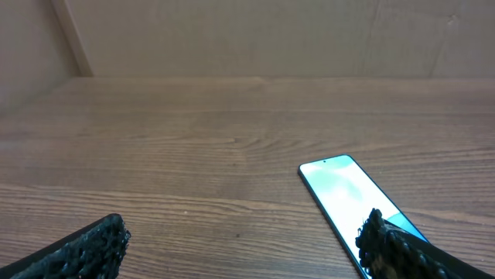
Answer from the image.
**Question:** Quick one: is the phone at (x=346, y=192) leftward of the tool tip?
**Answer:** nope

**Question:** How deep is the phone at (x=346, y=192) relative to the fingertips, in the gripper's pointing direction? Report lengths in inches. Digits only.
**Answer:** 6.2

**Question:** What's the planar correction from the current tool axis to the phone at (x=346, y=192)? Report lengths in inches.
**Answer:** right: 4.4, down: 4.2

